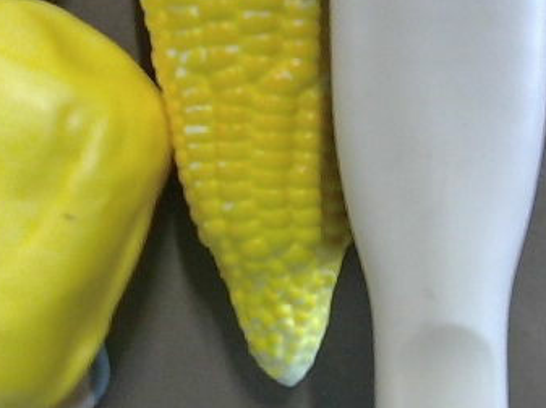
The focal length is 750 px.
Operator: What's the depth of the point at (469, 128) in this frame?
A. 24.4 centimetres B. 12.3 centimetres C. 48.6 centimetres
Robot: B
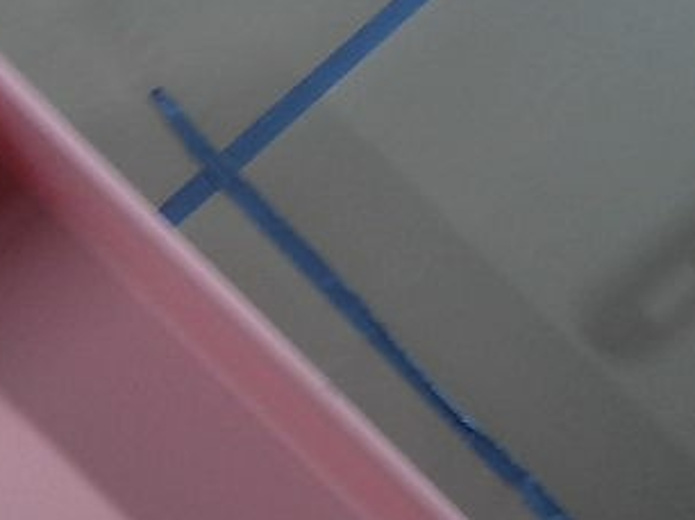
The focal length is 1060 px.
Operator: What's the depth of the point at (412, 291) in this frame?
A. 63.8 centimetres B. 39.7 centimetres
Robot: B
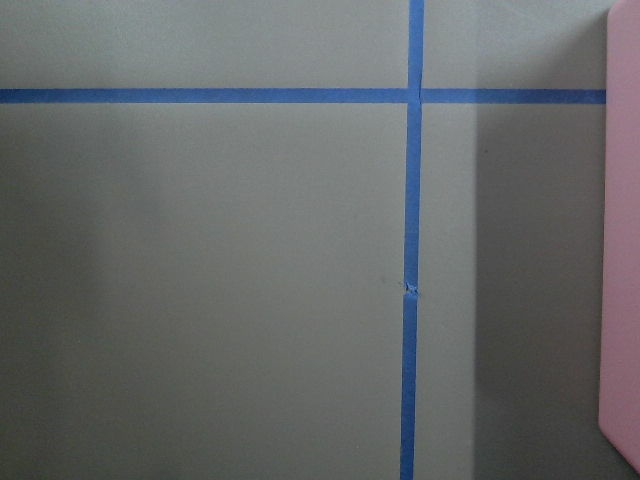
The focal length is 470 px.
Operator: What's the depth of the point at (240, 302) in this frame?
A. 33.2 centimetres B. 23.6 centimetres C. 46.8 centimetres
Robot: A
